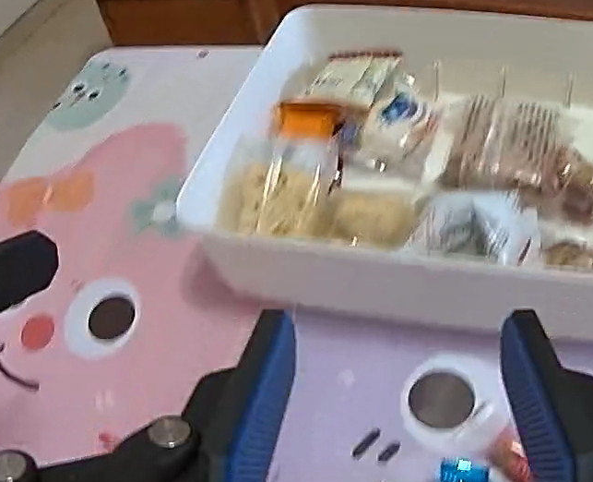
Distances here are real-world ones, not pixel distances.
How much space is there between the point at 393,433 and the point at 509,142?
0.218 meters

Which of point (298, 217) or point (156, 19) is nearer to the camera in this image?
point (298, 217)

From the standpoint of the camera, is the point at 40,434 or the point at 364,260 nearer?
the point at 364,260

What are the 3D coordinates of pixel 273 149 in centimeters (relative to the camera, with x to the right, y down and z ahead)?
(-1.7, -6.5, 40.3)

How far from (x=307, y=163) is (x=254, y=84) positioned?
0.082 metres

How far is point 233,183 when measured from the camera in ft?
1.313

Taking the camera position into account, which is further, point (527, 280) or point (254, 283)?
point (254, 283)

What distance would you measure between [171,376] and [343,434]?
0.411 ft

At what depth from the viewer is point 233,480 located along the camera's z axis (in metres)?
0.081

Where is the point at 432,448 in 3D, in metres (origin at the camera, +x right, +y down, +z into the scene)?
(0.076, 0.124, 0.311)

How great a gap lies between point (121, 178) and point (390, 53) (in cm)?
27.1

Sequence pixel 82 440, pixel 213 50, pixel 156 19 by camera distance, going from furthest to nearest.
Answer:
pixel 156 19 → pixel 213 50 → pixel 82 440

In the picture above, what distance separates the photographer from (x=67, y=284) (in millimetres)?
444

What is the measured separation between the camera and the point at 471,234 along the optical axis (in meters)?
0.321

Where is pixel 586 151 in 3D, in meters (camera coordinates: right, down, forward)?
(0.237, -0.071, 0.416)

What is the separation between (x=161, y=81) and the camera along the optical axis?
590mm

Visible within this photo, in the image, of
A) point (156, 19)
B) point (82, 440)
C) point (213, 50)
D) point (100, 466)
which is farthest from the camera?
point (156, 19)

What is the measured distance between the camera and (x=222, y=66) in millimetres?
586

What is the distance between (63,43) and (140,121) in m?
1.901

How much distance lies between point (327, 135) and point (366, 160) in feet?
0.130

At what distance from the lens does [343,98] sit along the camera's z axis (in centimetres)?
43.4

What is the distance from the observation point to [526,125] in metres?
0.385

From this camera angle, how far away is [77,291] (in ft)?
1.434
